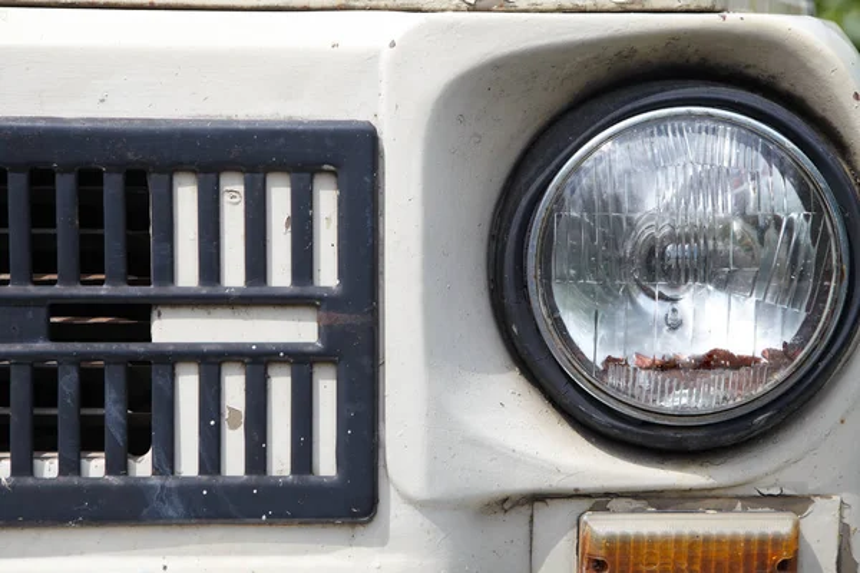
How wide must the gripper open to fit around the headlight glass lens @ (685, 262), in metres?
0.173
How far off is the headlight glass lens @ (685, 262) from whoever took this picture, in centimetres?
95.6
